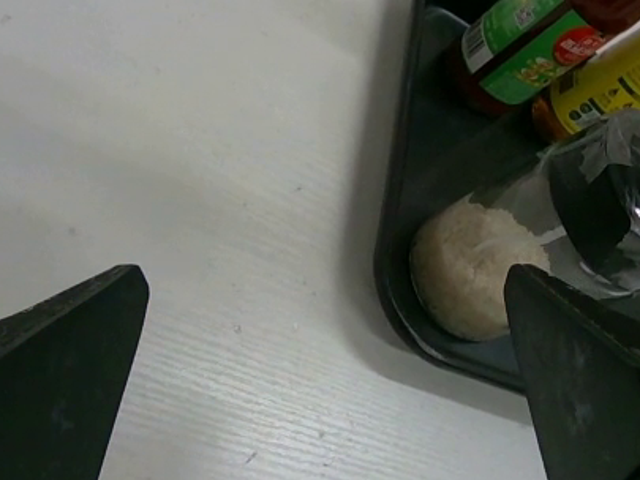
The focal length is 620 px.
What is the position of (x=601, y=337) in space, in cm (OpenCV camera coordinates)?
(4.4, 1.5, 9.5)

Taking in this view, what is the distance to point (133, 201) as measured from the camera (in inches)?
9.08

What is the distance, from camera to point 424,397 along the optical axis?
10.39 inches

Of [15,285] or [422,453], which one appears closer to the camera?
[15,285]

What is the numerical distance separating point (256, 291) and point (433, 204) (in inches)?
4.29

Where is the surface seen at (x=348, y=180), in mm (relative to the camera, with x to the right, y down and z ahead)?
(13, -28, 284)

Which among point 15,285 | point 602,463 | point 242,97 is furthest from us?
point 242,97

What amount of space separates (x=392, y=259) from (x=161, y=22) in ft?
0.466

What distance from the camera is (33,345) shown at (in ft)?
0.333

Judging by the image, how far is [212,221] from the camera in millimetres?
244

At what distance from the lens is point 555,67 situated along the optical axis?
305 millimetres

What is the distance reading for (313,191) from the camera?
272 millimetres

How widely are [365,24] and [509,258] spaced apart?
15.8cm

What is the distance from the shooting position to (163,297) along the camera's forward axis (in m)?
0.224

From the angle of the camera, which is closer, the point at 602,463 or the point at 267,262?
the point at 602,463

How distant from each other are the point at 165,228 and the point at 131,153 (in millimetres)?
32

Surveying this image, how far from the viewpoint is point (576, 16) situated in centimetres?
27.9

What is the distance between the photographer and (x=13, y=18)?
23.2 centimetres

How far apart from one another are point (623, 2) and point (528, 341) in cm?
20.8

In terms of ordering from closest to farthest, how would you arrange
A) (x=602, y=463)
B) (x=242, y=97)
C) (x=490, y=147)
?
(x=602, y=463) < (x=242, y=97) < (x=490, y=147)

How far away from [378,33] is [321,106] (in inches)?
2.74

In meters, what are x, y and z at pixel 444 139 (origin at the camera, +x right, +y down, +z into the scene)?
(0.067, -0.054, 0.326)

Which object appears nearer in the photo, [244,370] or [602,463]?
[602,463]
